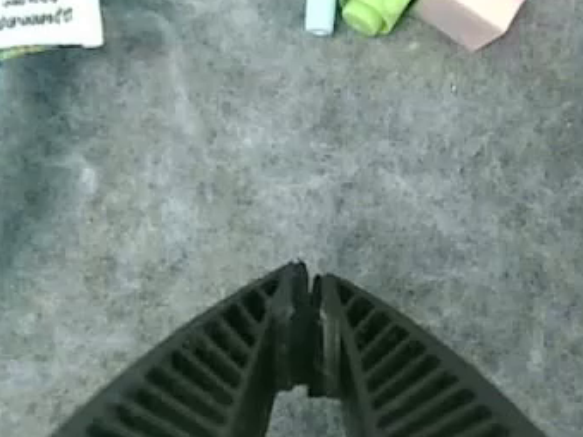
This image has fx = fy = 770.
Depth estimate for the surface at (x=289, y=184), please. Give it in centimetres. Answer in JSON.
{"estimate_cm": 14.1}

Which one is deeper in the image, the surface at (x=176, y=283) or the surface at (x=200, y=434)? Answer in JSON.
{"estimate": "surface at (x=176, y=283)"}

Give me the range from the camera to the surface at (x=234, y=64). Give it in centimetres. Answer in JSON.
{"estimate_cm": 14.1}

